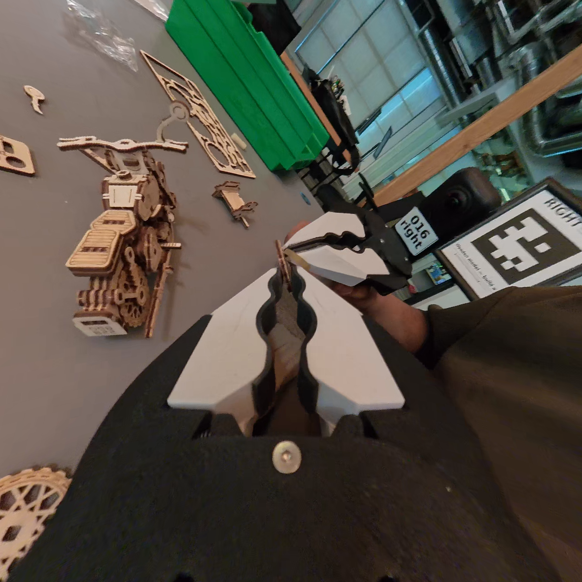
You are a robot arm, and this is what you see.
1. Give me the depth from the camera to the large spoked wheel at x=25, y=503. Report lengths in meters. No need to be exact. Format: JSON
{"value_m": 0.08}
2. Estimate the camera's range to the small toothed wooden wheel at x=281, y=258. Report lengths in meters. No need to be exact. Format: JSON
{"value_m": 0.15}
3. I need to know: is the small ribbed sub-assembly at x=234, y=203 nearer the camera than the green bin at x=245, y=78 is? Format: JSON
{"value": true}
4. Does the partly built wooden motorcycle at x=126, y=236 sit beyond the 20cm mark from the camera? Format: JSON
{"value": false}
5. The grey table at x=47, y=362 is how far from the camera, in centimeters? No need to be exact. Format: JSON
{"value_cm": 10}
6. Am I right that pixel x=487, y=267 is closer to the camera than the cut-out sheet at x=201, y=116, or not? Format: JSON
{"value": false}
